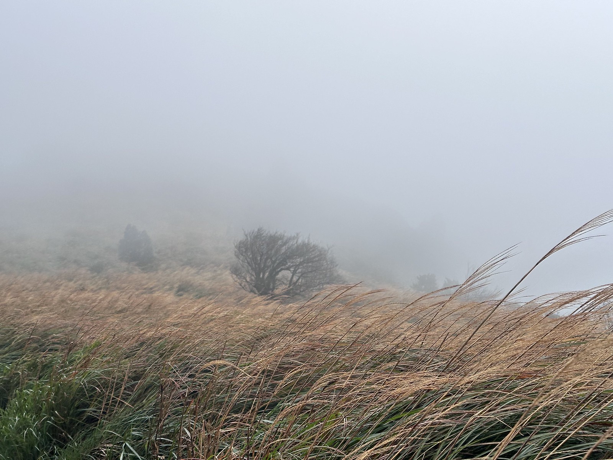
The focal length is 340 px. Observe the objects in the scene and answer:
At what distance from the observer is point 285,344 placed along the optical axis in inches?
70.3

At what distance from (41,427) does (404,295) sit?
7080 millimetres

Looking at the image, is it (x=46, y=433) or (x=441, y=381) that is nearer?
(x=441, y=381)

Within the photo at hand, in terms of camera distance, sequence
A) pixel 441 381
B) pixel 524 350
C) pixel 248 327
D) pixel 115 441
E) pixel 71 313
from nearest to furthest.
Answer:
pixel 441 381, pixel 524 350, pixel 115 441, pixel 248 327, pixel 71 313

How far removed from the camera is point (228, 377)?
1.80 m

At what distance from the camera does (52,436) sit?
5.83ft

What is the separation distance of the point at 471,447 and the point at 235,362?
1286 mm

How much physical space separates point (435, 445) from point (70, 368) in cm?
221

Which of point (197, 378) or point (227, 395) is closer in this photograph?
point (227, 395)

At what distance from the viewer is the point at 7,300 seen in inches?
168

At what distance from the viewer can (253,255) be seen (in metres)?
12.0

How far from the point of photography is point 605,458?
0.84 meters

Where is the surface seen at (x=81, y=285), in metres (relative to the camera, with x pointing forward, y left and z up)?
(10.34, 6.90, -1.69)

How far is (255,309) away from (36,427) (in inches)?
85.3

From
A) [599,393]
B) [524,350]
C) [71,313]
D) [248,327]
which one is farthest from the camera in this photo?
[71,313]

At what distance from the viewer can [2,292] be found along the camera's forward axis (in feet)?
17.7

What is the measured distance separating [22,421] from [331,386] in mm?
1666

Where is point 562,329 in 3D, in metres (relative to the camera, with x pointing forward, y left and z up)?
(1.41, -1.08, -0.42)

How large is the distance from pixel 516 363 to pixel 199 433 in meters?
1.30

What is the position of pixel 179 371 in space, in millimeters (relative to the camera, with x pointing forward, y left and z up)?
(2027, 765, -851)

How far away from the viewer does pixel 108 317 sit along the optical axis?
12.8ft

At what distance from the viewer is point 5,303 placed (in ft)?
13.5

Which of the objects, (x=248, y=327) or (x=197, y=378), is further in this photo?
(x=248, y=327)
